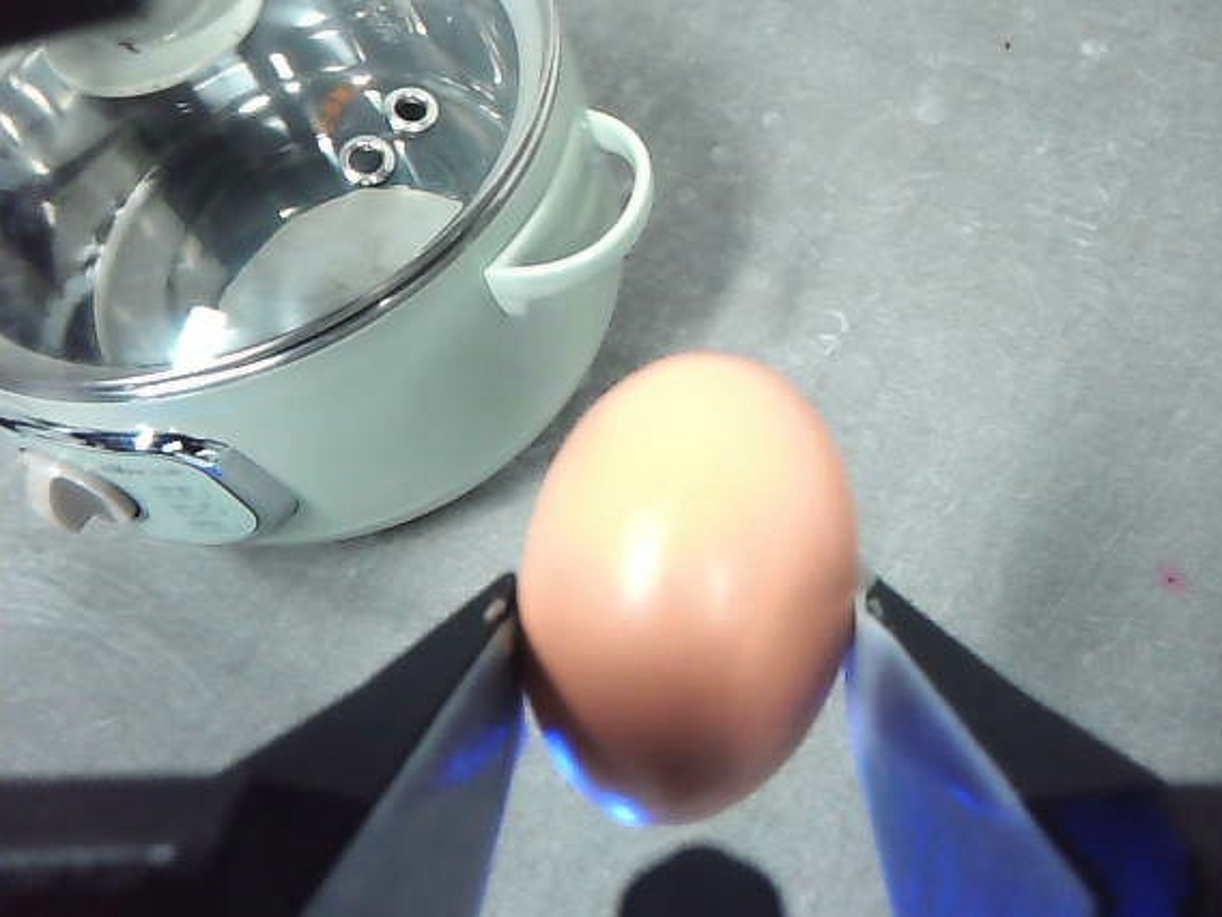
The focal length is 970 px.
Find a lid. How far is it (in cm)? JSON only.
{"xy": [226, 166], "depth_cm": 43.2}
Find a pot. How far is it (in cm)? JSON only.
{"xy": [313, 224], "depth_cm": 42.6}
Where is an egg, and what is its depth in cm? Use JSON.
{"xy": [691, 562], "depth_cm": 10.3}
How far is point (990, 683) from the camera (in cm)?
9.9
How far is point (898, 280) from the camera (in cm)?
42.7
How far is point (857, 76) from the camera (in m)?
0.485
